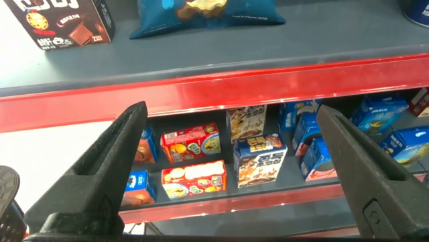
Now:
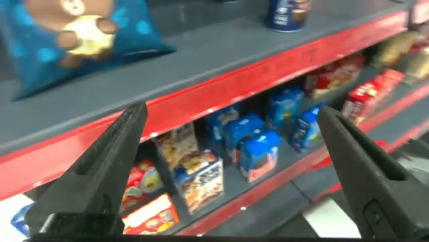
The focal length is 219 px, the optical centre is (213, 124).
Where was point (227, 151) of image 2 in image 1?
[293, 142]
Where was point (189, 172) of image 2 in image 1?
[251, 149]
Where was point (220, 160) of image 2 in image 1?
[285, 149]
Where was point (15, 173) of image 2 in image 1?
[119, 101]
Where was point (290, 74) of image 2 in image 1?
[414, 83]
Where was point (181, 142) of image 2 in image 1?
[250, 118]
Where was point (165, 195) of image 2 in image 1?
[221, 162]
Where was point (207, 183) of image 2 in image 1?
[264, 165]
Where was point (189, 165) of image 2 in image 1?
[253, 143]
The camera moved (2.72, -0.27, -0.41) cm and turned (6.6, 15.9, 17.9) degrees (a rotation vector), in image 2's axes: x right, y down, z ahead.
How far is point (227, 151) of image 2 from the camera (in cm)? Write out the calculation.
Same point in image 1: (293, 142)
Lens distortion: small
Corrected for the turn = (293, 142) rotated by (-6.6, -15.9, -17.9) degrees = (236, 150)
Parallax in x = 236 − 227 = 9 px, too small to triangulate
Depth ≈ 68.4 cm
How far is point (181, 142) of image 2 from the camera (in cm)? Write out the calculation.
Same point in image 1: (250, 118)
Lens distortion: small
Corrected for the turn = (250, 118) rotated by (-6.6, -15.9, -17.9) degrees = (190, 141)
Parallax in x = 190 − 181 = 9 px, too small to triangulate
Depth ≈ 62.4 cm
